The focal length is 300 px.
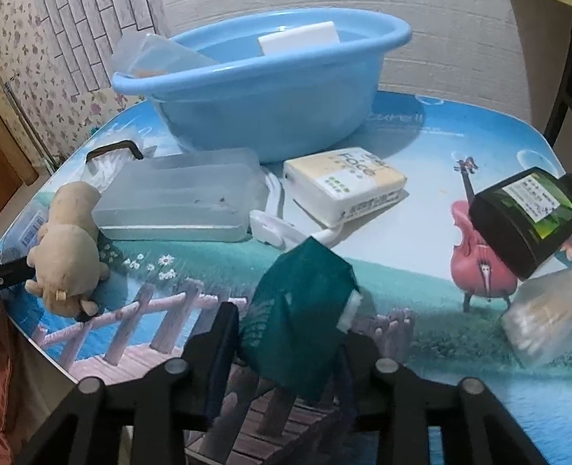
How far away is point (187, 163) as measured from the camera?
0.194 metres

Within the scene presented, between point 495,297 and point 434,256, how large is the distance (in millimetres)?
44

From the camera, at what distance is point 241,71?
0.416ft

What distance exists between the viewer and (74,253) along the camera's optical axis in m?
0.138

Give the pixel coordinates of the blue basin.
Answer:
[264, 114]

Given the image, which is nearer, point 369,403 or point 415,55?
point 369,403

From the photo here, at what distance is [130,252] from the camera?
0.186 meters

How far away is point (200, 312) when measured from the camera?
0.151 meters

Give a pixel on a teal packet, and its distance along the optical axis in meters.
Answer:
[298, 317], 0.099 meters

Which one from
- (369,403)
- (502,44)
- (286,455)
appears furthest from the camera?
(502,44)

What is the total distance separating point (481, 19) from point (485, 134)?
0.529 metres

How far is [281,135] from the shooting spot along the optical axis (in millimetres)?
191

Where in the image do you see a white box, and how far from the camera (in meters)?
(298, 37), 0.139 meters

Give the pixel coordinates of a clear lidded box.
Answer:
[178,196]

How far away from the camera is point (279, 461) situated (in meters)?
0.097

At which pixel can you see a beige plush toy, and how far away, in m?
[67, 255], 0.135 m

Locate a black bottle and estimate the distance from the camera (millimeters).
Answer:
(525,216), 133 millimeters

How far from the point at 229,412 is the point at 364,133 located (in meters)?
0.233

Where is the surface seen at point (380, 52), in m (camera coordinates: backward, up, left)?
(-0.140, 0.103, -0.054)

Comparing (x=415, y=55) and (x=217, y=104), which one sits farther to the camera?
(x=415, y=55)

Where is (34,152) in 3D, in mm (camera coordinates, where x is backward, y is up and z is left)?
(-1366, 532, 1653)

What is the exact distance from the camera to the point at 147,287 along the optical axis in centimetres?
16.5

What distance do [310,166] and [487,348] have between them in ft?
0.454
